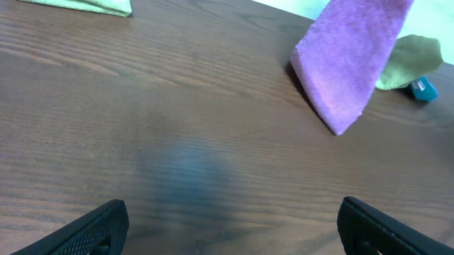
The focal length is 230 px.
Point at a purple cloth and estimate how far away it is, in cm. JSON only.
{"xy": [344, 48], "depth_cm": 33.9}
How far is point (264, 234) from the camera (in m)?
0.226
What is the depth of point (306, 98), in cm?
38.8
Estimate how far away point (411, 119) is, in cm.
46.5
